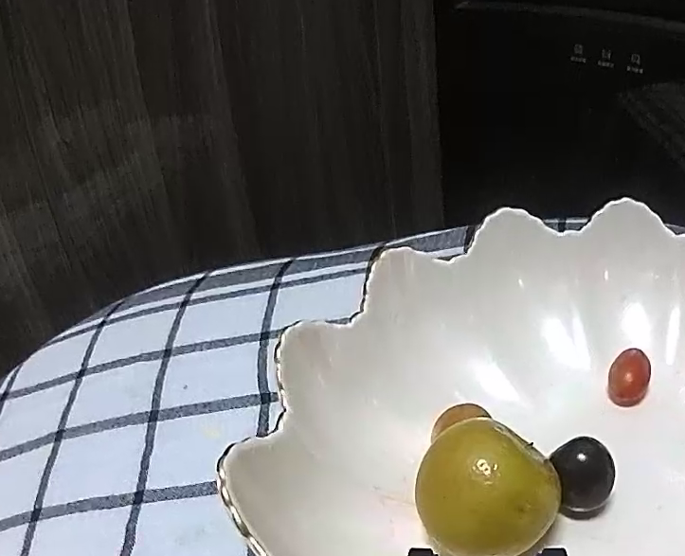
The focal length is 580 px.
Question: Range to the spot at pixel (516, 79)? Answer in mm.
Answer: Roughly 530 mm.

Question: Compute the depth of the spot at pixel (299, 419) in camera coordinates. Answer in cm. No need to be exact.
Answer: 20 cm, roughly.

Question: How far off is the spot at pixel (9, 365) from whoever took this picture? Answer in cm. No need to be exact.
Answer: Approximately 45 cm.

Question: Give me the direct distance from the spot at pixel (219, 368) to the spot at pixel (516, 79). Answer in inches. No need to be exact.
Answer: About 16 in.

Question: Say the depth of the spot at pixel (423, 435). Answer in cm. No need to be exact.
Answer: Estimated at 23 cm.

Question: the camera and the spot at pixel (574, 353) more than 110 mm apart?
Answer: yes

